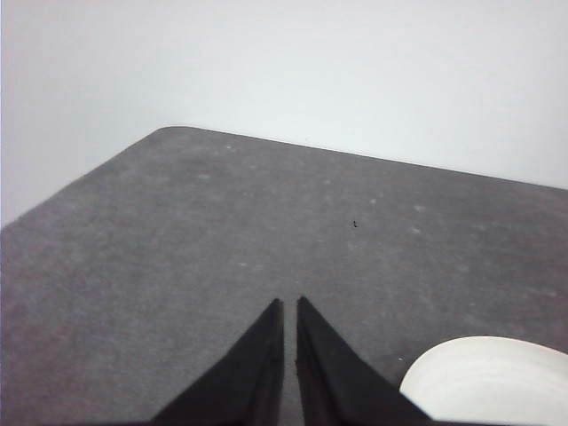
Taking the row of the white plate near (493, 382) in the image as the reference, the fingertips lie above it.
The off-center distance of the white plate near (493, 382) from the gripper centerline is 145 mm right.
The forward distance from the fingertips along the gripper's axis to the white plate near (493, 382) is 127 mm.
